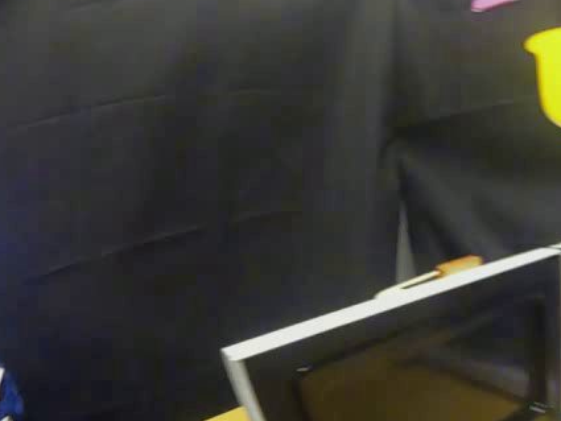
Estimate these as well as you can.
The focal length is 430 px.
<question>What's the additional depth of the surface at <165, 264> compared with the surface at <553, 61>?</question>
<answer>265 mm</answer>
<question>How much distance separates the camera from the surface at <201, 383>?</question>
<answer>1032 mm</answer>
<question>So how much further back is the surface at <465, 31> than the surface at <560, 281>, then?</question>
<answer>664 mm</answer>
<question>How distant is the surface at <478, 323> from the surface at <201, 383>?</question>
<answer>900 mm</answer>
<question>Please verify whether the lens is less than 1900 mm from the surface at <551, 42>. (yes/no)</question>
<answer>yes</answer>
